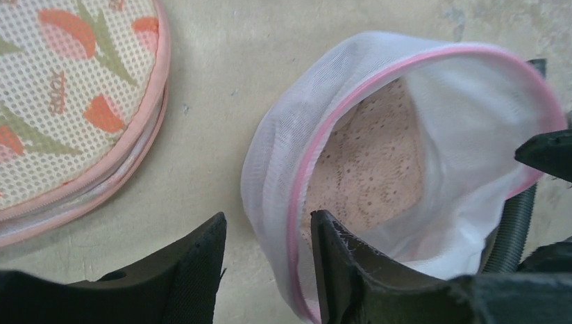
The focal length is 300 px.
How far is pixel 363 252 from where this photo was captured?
93mm

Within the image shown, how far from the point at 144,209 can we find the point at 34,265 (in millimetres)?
68

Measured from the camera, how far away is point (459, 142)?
0.681ft

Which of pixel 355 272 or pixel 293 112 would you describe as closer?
pixel 355 272

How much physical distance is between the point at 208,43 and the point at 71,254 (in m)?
0.167

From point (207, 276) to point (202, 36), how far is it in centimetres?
17.3

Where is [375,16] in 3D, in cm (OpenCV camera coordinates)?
(8.1, -13.0, 26.7)

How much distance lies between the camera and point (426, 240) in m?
0.181

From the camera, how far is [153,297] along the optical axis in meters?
0.063

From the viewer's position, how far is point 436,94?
7.69 inches

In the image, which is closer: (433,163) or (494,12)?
(433,163)

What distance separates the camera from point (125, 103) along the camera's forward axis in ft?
0.553

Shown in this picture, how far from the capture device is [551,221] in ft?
1.180

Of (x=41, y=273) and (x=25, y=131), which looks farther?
(x=41, y=273)

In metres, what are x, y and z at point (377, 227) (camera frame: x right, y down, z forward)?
(0.072, 0.051, 0.232)

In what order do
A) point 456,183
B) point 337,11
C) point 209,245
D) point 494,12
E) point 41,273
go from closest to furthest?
point 209,245 < point 41,273 < point 456,183 < point 337,11 < point 494,12

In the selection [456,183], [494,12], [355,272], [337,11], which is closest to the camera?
[355,272]

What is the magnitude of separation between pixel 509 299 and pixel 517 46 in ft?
1.353

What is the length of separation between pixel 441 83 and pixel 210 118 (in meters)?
0.156

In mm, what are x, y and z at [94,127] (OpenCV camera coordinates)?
(-106, -19, 166)

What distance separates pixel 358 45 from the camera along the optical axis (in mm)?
166

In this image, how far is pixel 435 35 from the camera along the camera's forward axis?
0.292m

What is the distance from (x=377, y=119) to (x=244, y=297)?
0.167m
